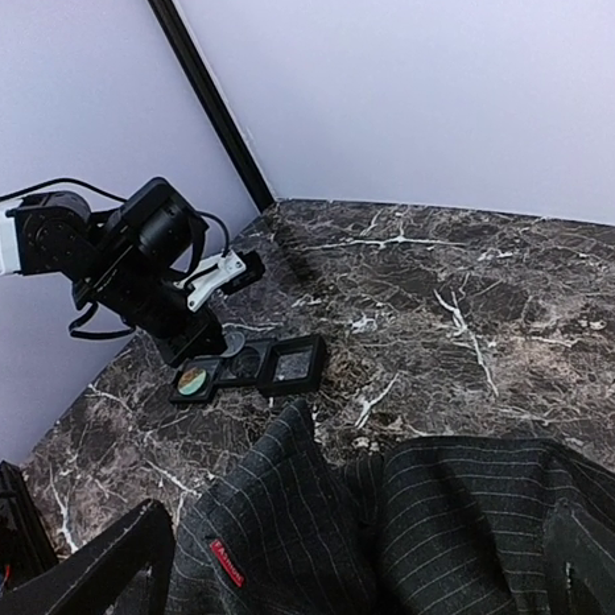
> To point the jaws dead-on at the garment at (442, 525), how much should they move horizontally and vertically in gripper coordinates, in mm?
right: 49 mm, then down: 134 mm
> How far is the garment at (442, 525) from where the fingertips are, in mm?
roughly 174 mm
